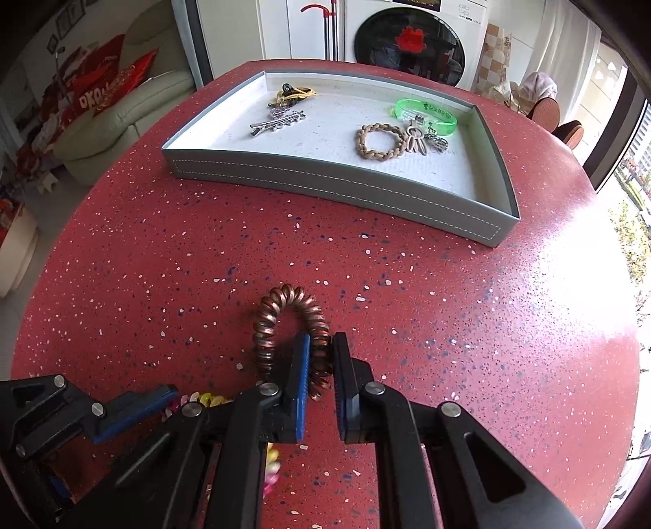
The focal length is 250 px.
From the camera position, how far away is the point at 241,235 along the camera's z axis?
0.165 meters

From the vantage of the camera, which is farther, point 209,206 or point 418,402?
point 209,206

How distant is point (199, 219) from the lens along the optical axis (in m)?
0.174

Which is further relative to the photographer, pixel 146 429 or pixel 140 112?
pixel 140 112

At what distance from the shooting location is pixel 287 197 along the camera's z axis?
0.180 meters

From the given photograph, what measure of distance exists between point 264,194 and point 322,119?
0.122 m

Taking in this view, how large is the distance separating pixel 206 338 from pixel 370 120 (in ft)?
0.834

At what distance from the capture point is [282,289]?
0.129m

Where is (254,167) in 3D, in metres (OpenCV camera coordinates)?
(-0.046, -0.079, 0.163)

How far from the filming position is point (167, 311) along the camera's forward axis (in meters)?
0.141

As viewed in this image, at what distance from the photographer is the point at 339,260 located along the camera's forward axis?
15.4cm

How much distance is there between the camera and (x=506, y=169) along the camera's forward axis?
148 mm

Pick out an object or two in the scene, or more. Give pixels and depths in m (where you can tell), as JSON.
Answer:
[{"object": "silver hair clip", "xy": [277, 120], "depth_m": 0.216}, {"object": "grey tray", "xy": [326, 179], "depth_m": 0.157}, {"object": "red speckled table", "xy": [448, 305], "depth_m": 0.138}, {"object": "yellow-and-black tie", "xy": [295, 92]}, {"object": "green wristband", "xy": [427, 112], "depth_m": 0.244}, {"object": "copper coil hair tie", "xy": [285, 322]}]

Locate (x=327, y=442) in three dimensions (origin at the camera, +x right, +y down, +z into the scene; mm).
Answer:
(5, 84, 107)

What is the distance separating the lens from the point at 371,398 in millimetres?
75

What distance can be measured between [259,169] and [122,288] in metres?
0.139

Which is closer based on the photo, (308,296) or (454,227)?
(308,296)

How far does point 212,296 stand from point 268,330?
0.049 meters
